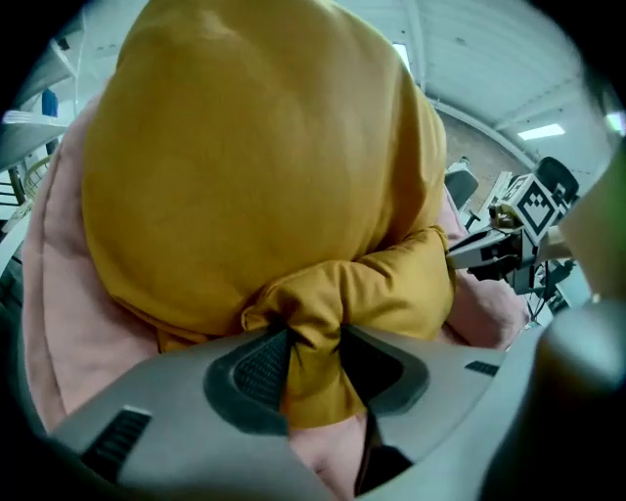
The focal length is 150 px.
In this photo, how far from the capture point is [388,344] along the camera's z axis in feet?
0.176
